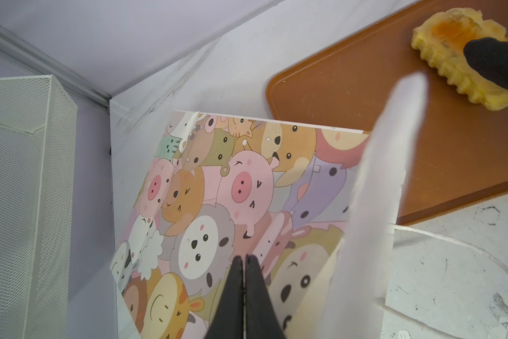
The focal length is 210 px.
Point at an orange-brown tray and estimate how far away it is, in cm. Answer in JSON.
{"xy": [480, 149], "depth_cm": 25.2}
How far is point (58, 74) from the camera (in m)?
0.427
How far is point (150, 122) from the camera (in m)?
0.446
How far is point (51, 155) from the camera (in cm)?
23.5
